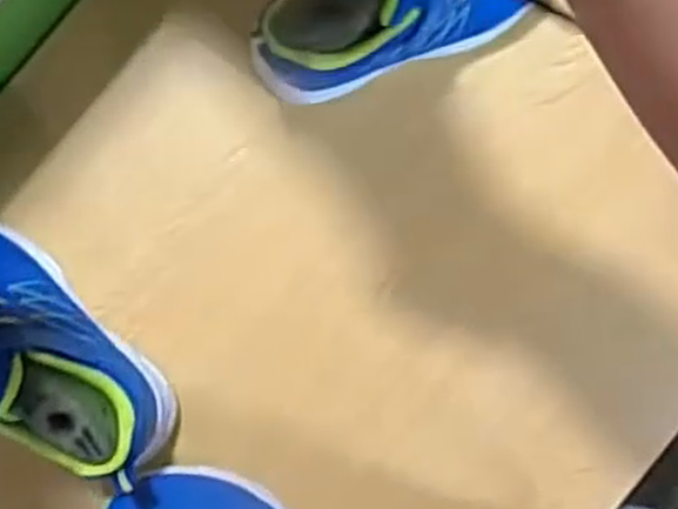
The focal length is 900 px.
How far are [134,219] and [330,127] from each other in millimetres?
137

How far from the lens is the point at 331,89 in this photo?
543 millimetres

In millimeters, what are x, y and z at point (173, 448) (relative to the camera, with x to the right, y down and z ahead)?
(-103, 123, 579)

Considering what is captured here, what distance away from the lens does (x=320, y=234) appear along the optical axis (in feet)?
1.925

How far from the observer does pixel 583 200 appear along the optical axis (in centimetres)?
58.8

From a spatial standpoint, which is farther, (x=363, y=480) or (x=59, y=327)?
(x=363, y=480)

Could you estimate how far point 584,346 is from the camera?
1.962 ft

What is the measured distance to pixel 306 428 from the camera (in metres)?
0.589

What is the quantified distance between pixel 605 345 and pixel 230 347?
25.1 centimetres

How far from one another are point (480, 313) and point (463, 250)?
43 mm

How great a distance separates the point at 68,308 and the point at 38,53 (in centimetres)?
15.8

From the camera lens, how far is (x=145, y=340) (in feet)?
1.930

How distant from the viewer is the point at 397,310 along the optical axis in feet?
1.937

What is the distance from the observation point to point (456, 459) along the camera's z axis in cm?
58.8

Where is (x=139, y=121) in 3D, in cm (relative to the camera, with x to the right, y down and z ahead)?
(-12.3, -8.2, 58.0)

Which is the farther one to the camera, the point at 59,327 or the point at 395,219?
the point at 395,219

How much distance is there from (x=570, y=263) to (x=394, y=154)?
0.140 meters

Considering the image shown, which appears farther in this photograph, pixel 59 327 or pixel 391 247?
pixel 391 247

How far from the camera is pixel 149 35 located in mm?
577

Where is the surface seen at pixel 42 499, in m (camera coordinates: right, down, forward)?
(-0.176, 0.148, 0.560)

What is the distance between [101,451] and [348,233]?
201mm
